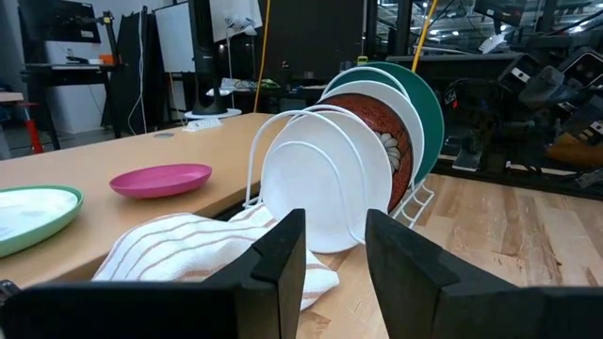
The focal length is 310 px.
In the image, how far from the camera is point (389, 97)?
470mm

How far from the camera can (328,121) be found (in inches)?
16.06

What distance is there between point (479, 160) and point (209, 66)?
5.991ft

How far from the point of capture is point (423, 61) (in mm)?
958

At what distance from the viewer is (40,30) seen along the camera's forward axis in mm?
2360

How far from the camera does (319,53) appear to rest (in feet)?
8.33

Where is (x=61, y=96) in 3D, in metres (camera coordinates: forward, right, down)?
(3.411, -2.741, -0.861)

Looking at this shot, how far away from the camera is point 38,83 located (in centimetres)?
239.2

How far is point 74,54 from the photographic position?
104.17 inches

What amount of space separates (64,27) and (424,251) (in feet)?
11.00

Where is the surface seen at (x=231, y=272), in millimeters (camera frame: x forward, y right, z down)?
(64, -15, 21)

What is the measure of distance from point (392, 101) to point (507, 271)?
28.3 centimetres

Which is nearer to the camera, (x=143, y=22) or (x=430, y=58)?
(x=430, y=58)

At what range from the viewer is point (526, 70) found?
0.49m

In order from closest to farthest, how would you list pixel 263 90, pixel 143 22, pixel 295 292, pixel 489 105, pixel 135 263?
1. pixel 295 292
2. pixel 135 263
3. pixel 489 105
4. pixel 263 90
5. pixel 143 22

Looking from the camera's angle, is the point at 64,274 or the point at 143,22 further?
the point at 143,22

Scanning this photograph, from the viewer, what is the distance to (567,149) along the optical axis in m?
0.67

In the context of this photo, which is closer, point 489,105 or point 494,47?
point 489,105

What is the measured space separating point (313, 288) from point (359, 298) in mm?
64

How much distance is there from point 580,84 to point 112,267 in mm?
699

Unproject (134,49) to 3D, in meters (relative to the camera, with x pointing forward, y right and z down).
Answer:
(3.362, -1.888, -1.371)

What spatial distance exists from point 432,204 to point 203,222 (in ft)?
1.41

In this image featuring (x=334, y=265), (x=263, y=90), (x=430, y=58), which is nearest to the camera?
(x=334, y=265)
